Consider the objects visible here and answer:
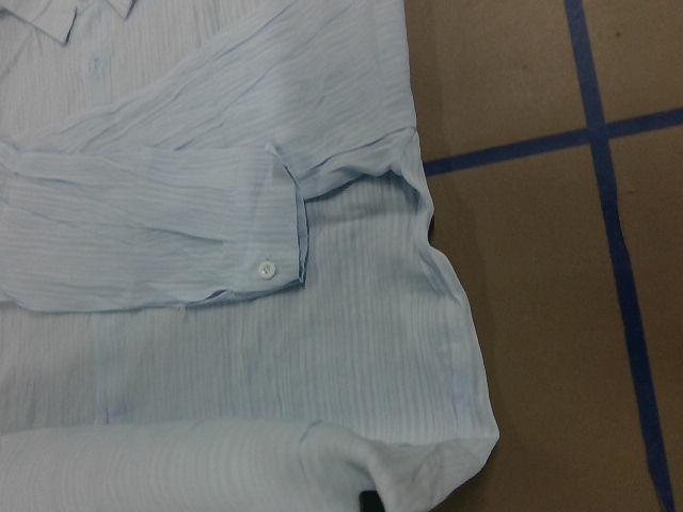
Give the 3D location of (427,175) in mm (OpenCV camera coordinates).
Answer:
(56, -52, 325)

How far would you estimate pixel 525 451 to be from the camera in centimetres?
29.0

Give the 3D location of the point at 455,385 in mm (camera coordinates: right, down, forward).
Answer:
(69, 81, 304)

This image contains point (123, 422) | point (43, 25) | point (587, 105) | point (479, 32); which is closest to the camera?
point (587, 105)

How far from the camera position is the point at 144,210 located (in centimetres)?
38.7

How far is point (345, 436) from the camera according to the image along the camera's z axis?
7.91 inches

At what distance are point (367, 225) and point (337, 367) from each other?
97 mm

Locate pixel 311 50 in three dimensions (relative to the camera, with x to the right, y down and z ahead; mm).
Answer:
(-23, -147, 356)

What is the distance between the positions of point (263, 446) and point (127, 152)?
287 millimetres

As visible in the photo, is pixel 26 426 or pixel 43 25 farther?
pixel 43 25

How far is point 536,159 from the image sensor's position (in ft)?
0.997

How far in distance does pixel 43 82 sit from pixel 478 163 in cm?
39.2

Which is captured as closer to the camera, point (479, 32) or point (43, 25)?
point (479, 32)

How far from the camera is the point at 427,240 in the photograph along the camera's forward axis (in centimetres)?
31.3

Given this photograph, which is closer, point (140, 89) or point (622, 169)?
point (622, 169)

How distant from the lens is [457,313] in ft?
1.004

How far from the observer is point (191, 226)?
0.371m

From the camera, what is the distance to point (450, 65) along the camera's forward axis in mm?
326

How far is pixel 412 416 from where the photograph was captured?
0.311 metres

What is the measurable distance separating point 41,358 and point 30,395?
32mm

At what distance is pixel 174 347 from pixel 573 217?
0.291 meters

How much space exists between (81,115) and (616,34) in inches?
16.07

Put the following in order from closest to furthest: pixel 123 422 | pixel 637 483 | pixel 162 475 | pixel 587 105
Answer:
pixel 162 475 → pixel 637 483 → pixel 587 105 → pixel 123 422
